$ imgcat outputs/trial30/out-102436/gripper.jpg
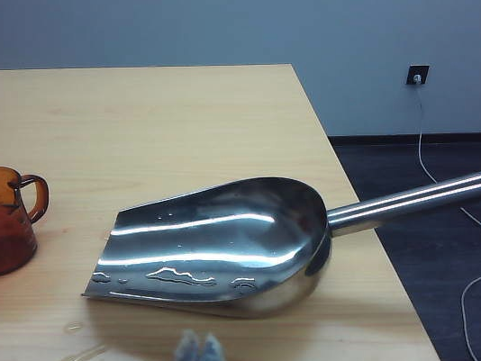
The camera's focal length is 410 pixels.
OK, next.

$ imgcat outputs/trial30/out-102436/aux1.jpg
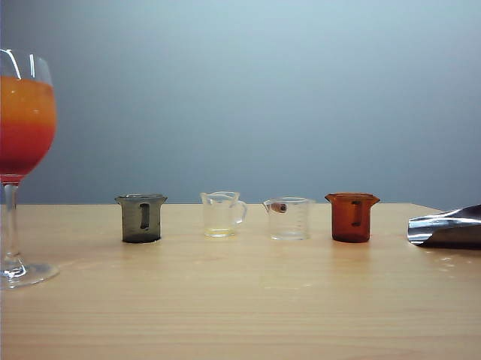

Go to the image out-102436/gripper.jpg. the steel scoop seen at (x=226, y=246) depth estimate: 29.7 centimetres
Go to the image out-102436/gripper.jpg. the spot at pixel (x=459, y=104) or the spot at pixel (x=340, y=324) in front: The spot at pixel (x=340, y=324)
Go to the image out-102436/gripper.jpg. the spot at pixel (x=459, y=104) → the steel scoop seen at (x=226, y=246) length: 204.4 centimetres
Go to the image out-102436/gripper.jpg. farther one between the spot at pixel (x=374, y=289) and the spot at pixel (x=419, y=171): The spot at pixel (x=419, y=171)
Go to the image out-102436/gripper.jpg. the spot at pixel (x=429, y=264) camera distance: 137.2 centimetres
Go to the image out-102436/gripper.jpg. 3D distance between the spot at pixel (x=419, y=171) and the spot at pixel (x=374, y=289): 177.3 centimetres
